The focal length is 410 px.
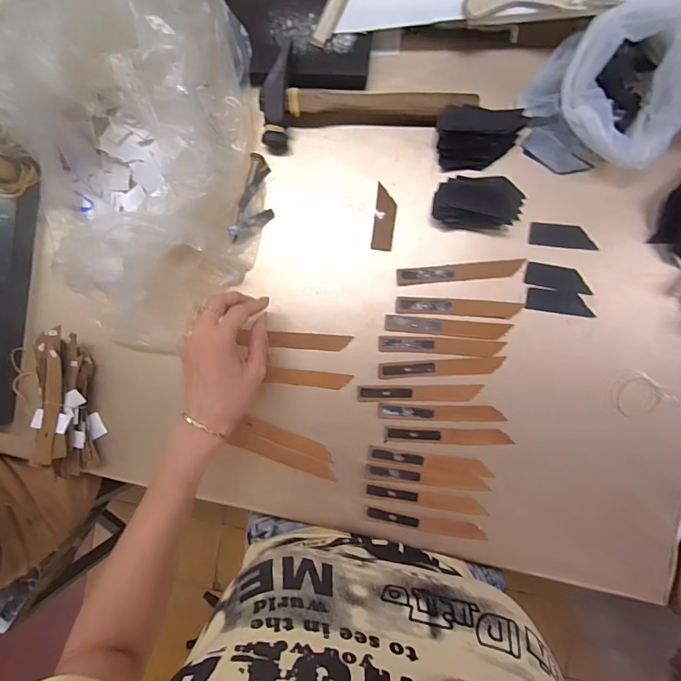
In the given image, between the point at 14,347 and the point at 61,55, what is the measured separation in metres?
0.30

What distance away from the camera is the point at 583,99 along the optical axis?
39.9 cm

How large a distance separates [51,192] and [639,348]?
619 millimetres

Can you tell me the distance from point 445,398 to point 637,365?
187 millimetres

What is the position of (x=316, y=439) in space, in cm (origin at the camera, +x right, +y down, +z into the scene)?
(-2.7, 10.8, 43.9)

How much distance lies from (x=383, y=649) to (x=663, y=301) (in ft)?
1.35

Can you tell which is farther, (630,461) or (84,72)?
(630,461)

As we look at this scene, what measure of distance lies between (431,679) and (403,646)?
0.02 metres

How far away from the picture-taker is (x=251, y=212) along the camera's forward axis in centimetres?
44.4

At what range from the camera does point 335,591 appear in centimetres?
24.8

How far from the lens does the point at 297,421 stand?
441mm

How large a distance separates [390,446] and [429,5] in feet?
1.42

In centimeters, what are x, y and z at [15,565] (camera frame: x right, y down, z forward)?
(-45.4, 31.5, 54.1)

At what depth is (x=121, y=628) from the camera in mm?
312

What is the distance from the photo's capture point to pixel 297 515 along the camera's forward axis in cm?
45.4

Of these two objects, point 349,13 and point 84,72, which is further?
point 349,13

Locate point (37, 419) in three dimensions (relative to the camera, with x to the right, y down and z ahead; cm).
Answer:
(-32.1, 8.4, 41.5)

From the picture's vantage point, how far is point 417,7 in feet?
1.36

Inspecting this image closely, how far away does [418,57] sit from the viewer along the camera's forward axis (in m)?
0.45

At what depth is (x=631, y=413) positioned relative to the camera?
41.7 cm

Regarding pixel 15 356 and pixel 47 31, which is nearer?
pixel 47 31
